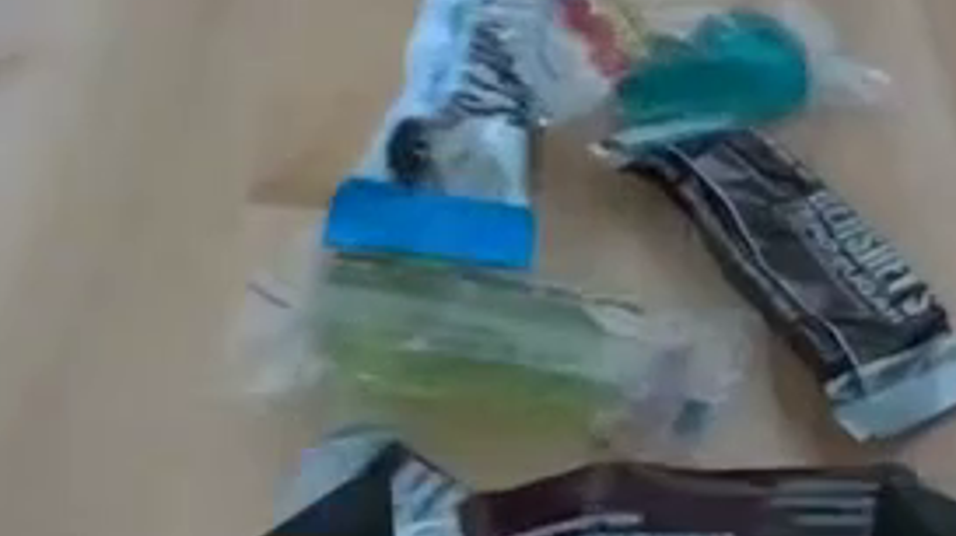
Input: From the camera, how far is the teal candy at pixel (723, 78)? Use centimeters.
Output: 21.8 centimeters
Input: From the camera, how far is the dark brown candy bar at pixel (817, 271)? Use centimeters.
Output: 18.4 centimeters
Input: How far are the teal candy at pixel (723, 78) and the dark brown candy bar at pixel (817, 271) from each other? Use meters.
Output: 0.052 meters
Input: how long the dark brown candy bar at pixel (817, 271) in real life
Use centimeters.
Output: 6.3 centimeters
